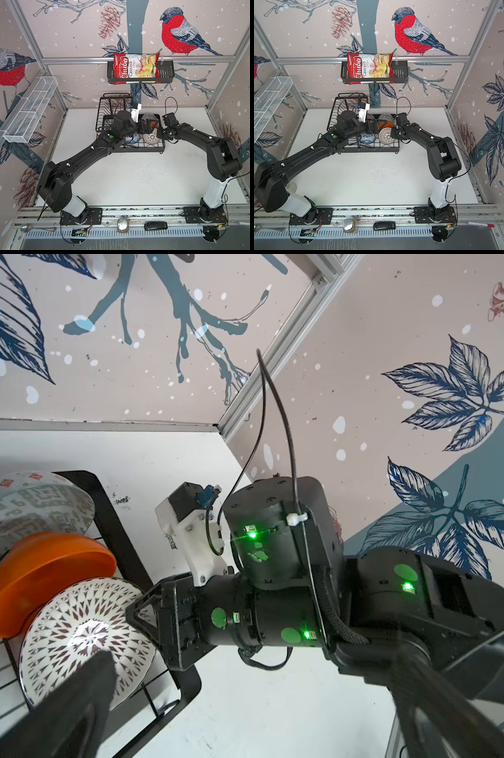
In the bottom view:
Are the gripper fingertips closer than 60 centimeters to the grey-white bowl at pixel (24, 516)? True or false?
True.

